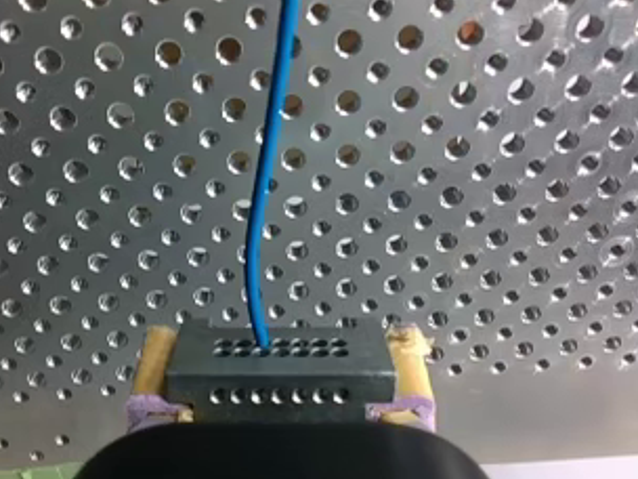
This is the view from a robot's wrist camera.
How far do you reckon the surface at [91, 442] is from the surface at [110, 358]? Around 56 millimetres
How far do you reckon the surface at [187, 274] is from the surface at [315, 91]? Around 91 millimetres
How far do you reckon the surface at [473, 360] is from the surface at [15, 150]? Around 211 millimetres
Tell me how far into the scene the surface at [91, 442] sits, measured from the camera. Around 300 millimetres
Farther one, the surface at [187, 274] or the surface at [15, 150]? The surface at [187, 274]
